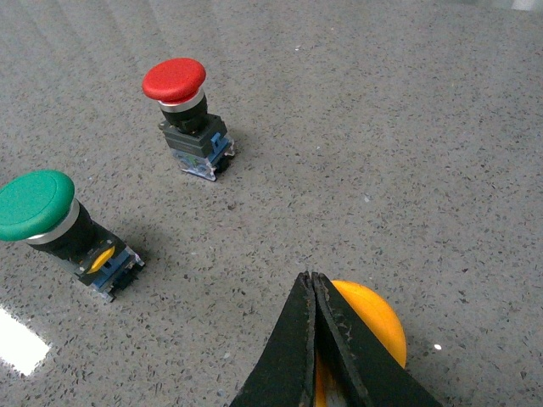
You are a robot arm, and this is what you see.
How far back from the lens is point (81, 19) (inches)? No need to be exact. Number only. 19
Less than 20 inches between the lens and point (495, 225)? Yes.
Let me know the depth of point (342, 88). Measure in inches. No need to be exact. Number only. 12
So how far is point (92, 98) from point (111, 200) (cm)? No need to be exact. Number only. 16
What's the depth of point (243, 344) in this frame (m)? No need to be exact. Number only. 0.18
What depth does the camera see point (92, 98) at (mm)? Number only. 347
